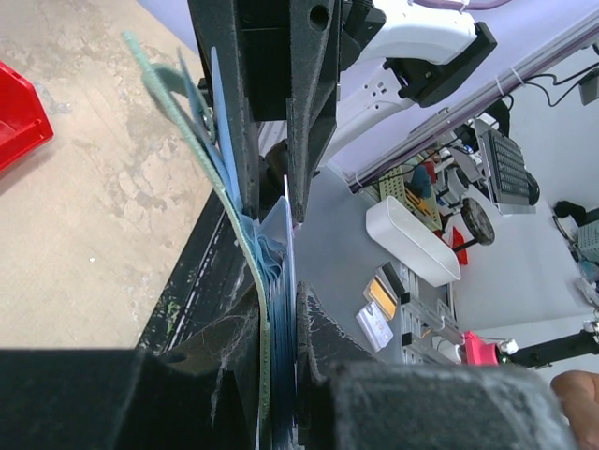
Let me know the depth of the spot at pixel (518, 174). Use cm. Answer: 85.3 cm
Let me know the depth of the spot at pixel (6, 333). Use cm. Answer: 36.5 cm
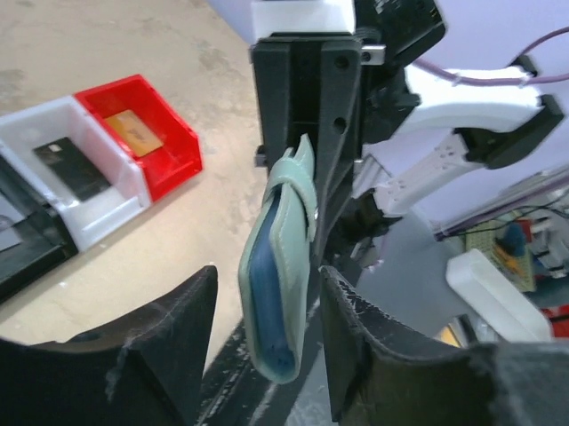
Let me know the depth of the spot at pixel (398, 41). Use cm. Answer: 24.8 cm
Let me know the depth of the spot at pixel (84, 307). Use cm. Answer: 45.0 cm
